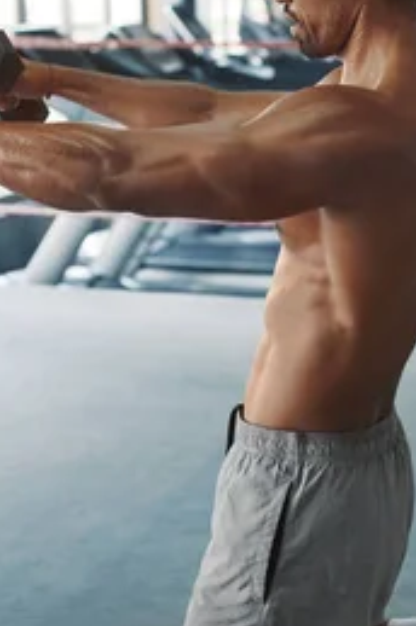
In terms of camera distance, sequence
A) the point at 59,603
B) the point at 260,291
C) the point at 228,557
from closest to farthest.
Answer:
the point at 228,557 → the point at 59,603 → the point at 260,291

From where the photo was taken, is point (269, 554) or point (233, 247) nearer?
point (269, 554)

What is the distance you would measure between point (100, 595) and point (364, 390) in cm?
76

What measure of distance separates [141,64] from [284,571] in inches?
166

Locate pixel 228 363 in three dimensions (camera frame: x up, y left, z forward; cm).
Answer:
(-11, -5, 329)

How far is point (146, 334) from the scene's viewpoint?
3542mm

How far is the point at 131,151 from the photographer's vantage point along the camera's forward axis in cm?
129

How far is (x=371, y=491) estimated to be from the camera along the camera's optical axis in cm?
152

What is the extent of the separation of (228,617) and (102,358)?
73.6 inches

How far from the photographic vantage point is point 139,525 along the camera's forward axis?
2.37m

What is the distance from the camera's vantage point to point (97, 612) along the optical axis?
206 centimetres

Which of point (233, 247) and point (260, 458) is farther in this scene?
point (233, 247)

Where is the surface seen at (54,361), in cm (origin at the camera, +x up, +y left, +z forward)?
(-11, 35, 332)

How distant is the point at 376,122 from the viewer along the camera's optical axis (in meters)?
1.36

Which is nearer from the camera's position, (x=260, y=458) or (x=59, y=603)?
(x=260, y=458)

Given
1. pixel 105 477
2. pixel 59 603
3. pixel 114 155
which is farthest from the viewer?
pixel 105 477

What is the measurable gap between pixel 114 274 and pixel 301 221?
3.65m

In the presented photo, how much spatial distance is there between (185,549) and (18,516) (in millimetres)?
311

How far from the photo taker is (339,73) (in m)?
1.61

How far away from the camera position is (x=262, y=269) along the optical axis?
5590 millimetres

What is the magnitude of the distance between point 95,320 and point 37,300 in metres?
0.27

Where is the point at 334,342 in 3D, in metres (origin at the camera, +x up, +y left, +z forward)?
(-0.03, -0.13, 1.46)

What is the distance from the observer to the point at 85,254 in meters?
5.68
